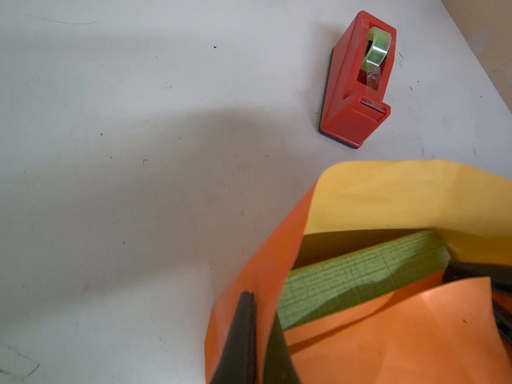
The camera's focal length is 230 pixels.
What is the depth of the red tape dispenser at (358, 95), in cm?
28.3
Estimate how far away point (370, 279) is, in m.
0.118
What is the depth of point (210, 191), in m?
0.240
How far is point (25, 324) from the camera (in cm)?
16.9
